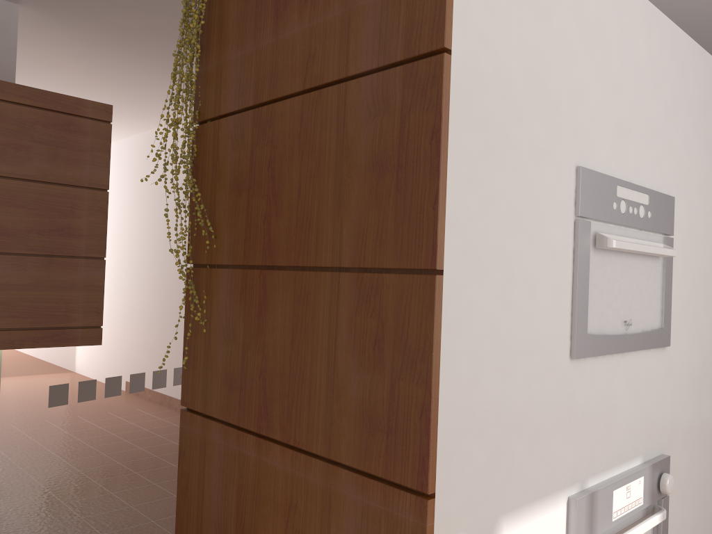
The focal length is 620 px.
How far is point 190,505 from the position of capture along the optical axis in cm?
168

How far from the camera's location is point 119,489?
330 centimetres

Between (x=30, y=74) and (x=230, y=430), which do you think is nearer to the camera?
(x=230, y=430)

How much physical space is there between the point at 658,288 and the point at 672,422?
452 mm

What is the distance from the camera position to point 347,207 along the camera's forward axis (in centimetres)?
127

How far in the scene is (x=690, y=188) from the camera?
201 cm

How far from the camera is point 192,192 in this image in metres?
1.66

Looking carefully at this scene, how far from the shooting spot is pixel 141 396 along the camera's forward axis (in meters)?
5.70

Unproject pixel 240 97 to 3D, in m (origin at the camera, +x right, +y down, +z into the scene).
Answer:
(-0.30, -0.43, 1.58)

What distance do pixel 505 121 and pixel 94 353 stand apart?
6246 millimetres

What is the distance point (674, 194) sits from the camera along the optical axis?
1.90 meters

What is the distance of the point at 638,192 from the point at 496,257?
700mm

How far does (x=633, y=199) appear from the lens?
5.46 feet

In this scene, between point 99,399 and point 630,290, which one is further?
point 99,399

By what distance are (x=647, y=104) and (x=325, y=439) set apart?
1296 mm

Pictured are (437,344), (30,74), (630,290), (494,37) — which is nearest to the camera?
(437,344)

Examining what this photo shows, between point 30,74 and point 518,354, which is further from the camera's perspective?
point 30,74

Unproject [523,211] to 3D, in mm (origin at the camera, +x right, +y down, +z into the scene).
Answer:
(352, -118, 1299)

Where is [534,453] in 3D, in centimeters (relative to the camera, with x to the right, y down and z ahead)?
(39, 41, 134)

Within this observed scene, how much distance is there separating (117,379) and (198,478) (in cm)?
302

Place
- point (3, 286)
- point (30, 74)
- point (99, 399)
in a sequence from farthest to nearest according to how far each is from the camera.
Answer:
point (99, 399) → point (30, 74) → point (3, 286)

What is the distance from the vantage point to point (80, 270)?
299 centimetres

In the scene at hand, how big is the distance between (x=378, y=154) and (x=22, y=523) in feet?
8.67
